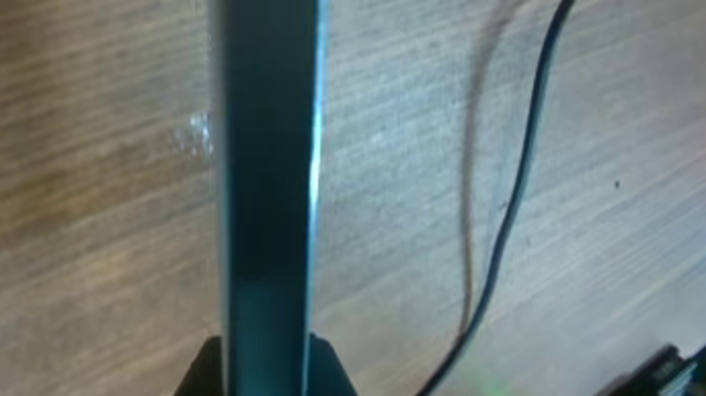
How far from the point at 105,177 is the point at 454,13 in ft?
0.365

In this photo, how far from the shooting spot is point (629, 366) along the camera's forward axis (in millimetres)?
522

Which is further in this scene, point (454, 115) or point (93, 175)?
point (454, 115)

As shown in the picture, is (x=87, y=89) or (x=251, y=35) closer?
(x=251, y=35)

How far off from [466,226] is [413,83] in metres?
0.082

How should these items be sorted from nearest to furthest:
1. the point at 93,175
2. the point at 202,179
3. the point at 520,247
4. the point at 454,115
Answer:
the point at 93,175 < the point at 202,179 < the point at 454,115 < the point at 520,247

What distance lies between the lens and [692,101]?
34.1 cm

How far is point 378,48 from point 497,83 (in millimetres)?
60

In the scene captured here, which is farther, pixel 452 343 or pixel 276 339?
pixel 452 343

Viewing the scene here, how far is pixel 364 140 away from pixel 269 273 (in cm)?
14.1

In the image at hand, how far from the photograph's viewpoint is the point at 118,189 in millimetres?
154

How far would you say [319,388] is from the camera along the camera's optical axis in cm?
7.8

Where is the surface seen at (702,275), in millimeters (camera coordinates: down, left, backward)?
(54, -247, -513)

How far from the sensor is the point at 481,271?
293mm

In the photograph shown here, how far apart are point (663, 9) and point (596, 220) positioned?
4.28 inches

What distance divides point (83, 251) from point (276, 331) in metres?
0.107

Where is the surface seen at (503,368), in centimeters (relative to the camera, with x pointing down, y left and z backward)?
(8.7, -7.7, -36.7)

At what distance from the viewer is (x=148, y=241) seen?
16.8 centimetres

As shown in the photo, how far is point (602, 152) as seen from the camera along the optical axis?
30.8 centimetres

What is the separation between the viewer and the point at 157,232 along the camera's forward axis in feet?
0.553

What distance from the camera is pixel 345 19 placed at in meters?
0.171

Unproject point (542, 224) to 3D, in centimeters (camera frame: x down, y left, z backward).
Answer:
(1.1, -8.2, -30.8)

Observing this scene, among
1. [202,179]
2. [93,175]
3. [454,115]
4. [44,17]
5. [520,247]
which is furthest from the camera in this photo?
[520,247]
